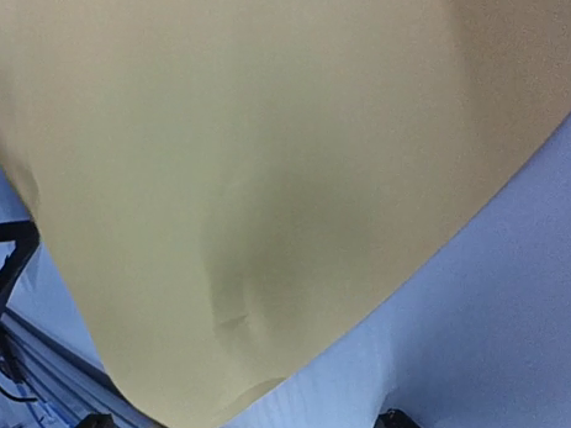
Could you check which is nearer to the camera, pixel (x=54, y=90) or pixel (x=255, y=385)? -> Pixel (x=255, y=385), it seems.
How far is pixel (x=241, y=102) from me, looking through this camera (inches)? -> It's about 3.8 in away.
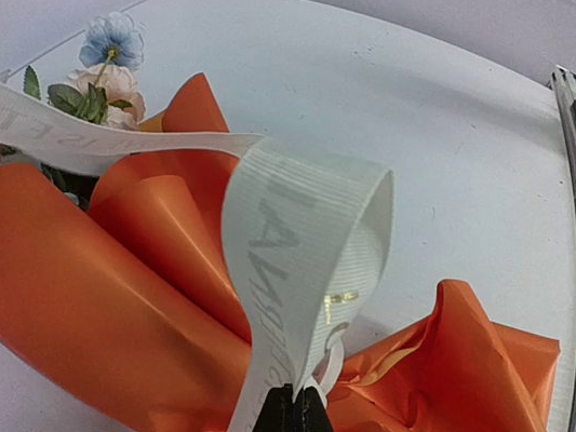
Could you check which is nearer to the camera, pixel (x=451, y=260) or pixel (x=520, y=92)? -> Pixel (x=451, y=260), it seems.
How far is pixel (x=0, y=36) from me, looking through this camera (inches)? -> It's about 14.9 in away.
